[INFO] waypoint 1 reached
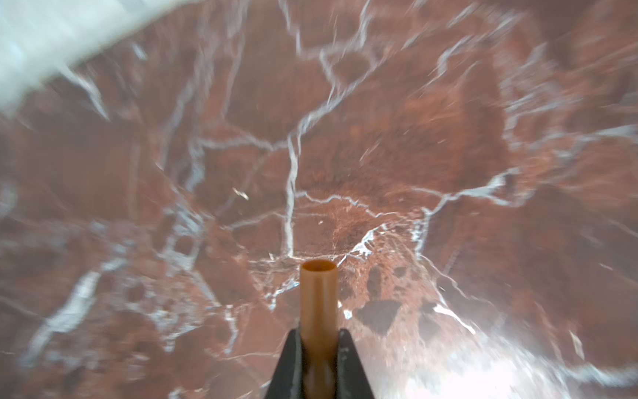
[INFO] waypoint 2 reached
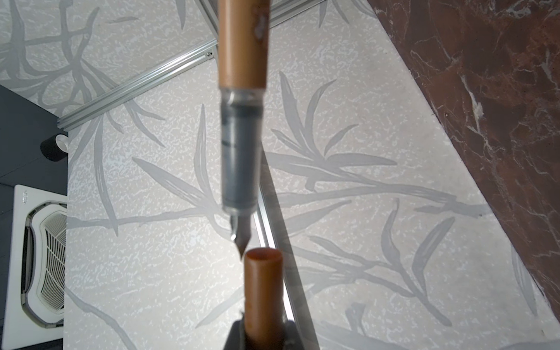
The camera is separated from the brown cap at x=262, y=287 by 0.077 metres.
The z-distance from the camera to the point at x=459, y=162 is 0.514 metres.
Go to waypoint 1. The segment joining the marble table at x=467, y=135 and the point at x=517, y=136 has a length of 0.030 metres.
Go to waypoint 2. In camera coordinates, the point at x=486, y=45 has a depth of 0.345 metres.
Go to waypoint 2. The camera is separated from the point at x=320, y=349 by 0.475 metres.
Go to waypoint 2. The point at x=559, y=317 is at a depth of 0.375 metres.
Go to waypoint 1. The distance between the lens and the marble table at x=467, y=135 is 0.165 metres.
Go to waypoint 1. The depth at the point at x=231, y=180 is 0.191 metres.
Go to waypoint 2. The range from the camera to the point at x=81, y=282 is 0.634 metres.
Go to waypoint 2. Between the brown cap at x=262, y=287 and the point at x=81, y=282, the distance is 0.784 metres.
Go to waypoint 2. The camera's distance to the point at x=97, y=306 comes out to 0.605 metres.
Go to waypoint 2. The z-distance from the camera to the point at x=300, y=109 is 0.645 metres.
